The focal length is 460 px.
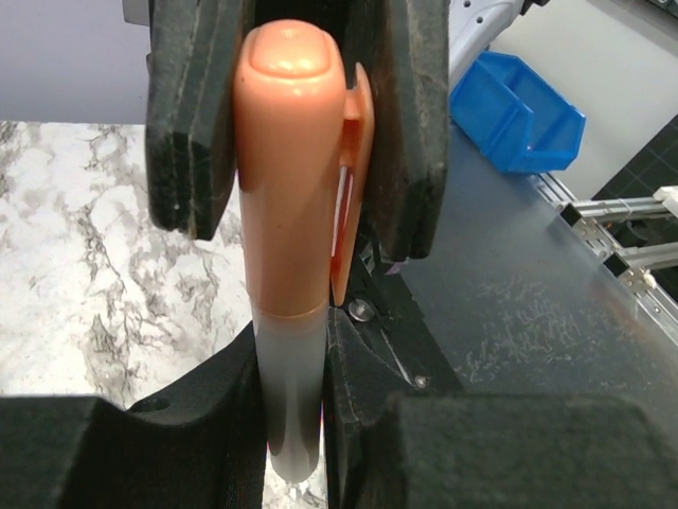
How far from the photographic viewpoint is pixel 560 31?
7.600 ft

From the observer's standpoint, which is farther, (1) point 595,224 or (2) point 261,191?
(1) point 595,224

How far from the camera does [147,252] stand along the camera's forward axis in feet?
1.542

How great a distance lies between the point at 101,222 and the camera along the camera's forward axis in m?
0.477

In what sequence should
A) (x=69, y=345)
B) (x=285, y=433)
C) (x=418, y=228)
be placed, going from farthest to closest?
(x=69, y=345) → (x=285, y=433) → (x=418, y=228)

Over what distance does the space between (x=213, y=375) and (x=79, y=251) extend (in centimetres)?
42.7

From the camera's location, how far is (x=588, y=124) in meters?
2.249

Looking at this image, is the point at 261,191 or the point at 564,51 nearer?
the point at 261,191

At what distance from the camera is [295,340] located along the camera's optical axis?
0.088 meters

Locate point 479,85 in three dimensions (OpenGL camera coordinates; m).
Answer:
(0.246, 0.298, -0.819)

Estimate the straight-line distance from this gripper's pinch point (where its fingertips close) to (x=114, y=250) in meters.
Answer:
0.378

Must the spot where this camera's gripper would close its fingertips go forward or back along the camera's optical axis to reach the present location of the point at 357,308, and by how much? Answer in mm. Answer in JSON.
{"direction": "forward", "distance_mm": 352}

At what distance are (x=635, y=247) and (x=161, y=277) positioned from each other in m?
0.729

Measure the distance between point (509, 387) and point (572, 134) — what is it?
0.539 m

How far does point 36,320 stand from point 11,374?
51mm

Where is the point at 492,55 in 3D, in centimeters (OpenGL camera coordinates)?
(28.3, 36.9, -86.3)

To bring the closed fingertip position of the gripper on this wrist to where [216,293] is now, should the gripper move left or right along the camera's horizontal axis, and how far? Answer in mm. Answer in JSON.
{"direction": "left", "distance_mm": 113}

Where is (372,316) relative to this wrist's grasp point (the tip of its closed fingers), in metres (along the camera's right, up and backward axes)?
(0.049, -0.047, -0.355)

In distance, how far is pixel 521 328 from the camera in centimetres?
57.7

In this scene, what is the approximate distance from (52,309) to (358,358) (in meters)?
0.396

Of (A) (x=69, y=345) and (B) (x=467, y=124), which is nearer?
(A) (x=69, y=345)

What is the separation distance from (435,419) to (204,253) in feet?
1.591

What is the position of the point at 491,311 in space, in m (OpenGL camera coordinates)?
(0.189, -0.071, -0.578)

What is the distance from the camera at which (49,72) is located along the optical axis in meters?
0.543

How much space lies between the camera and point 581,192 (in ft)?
7.604

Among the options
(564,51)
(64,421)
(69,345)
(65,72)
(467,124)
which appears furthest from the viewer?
(564,51)

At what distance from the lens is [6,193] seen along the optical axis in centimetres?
46.1
